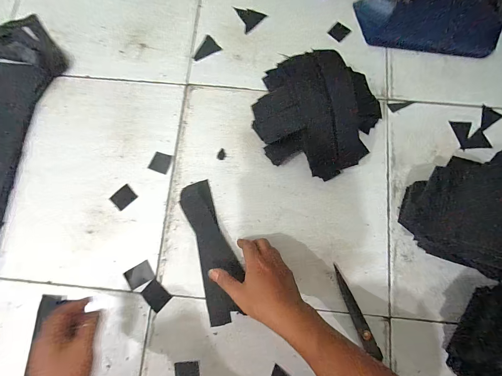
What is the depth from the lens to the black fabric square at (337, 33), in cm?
54.6
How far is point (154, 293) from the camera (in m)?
0.448
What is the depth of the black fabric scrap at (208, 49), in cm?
54.3
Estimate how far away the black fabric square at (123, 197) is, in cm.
48.6
